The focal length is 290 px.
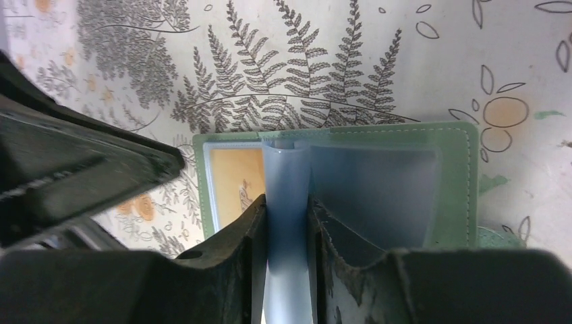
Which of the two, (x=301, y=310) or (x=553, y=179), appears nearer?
(x=553, y=179)

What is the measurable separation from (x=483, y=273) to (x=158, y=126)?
225 millimetres

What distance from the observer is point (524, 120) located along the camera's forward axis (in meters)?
0.099

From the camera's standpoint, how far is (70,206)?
13.8cm

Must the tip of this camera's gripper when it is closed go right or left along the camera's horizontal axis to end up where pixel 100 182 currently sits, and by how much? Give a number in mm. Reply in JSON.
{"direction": "left", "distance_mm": 90}

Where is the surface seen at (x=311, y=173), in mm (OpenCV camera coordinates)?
(12, 4, 147)

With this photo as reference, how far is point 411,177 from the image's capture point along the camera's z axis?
0.404 ft

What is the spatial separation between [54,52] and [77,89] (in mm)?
55

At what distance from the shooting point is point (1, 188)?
0.129 meters

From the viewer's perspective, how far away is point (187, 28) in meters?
0.181

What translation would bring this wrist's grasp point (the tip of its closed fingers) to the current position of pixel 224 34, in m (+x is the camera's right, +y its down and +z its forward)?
(-0.036, -0.093, 0.016)

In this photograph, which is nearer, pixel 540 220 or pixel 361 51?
pixel 540 220

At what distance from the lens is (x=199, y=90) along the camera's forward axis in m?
0.186

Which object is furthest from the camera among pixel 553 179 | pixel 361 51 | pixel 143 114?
pixel 143 114

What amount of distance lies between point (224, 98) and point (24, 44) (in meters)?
0.329

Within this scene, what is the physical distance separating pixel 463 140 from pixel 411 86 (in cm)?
2.9

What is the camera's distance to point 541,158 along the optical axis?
0.099m

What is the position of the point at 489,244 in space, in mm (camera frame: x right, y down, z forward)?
(78, 31, 112)

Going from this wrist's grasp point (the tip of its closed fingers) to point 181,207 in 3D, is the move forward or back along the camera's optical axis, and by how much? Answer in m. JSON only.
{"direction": "forward", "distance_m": 0.072}

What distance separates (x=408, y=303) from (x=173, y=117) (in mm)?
205

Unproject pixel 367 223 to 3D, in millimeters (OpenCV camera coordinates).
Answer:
(37, 27, 137)

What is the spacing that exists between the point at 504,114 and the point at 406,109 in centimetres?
3.3

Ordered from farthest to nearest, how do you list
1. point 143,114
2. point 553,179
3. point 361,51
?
1. point 143,114
2. point 361,51
3. point 553,179

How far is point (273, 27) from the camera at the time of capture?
0.482ft

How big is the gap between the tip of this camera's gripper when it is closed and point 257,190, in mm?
27

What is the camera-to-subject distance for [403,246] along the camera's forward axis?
0.131m
